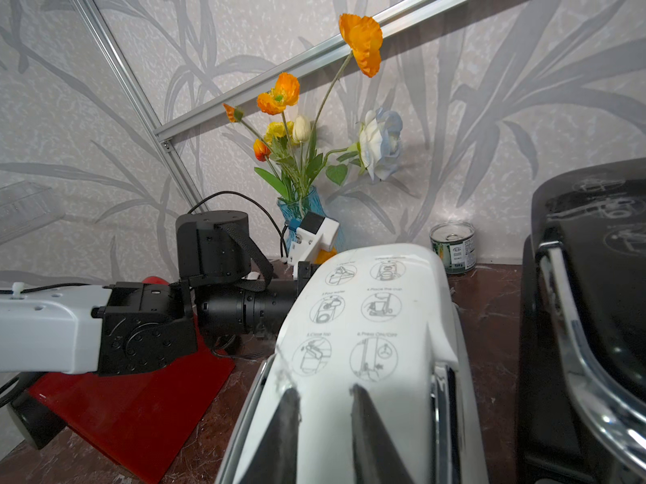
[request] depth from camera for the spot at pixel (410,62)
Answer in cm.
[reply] Close to 42.5 cm.
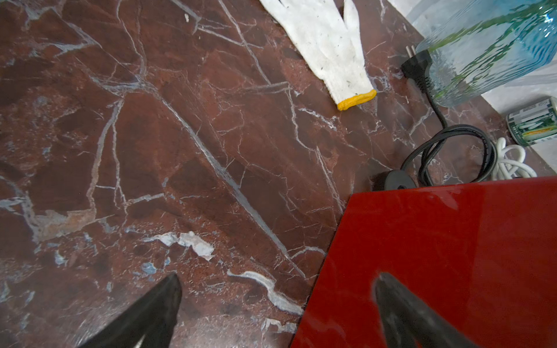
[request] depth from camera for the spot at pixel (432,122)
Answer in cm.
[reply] Close to 32.7 cm.
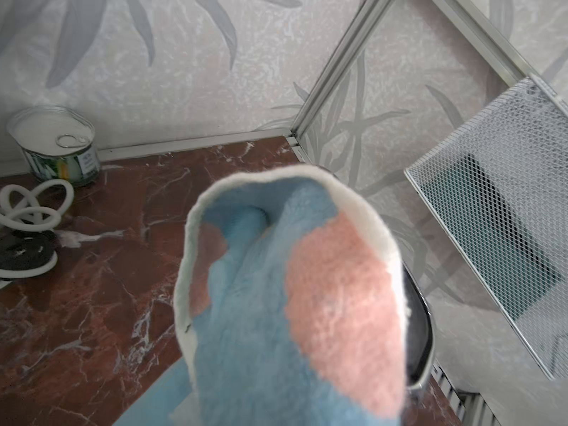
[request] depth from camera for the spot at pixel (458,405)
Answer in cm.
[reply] Close to 48.1 cm.
